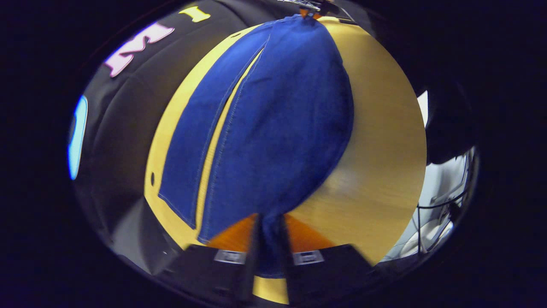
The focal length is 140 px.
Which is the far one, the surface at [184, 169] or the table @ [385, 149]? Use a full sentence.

Between the table @ [385, 149] and the surface at [184, 169], the one that lies farther from the camera is the surface at [184, 169].

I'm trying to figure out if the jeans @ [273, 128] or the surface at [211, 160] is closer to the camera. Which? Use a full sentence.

Weighing the jeans @ [273, 128] against the surface at [211, 160] for camera distance, the nearer is the jeans @ [273, 128].

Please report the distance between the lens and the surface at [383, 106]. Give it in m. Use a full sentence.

In this image, the depth of the surface at [383, 106] is roughly 0.122 meters.

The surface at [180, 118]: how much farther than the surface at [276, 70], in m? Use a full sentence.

Subtracting the depth of the surface at [276, 70] from that of the surface at [180, 118] gives 0.119 meters.

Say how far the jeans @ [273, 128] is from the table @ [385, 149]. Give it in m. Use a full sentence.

The jeans @ [273, 128] and the table @ [385, 149] sit about 0.145 meters from each other.

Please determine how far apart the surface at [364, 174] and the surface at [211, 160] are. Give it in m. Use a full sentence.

The estimated distance from the surface at [211, 160] to the surface at [364, 174] is 0.224 meters.

